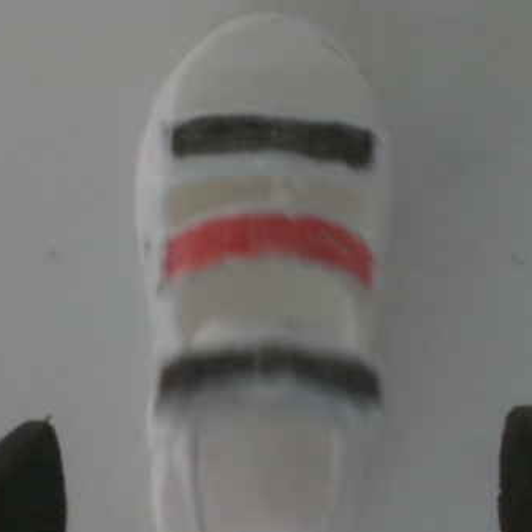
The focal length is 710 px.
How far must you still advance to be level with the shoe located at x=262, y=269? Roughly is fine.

about 4 centimeters

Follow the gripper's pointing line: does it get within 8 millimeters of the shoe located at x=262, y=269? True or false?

false

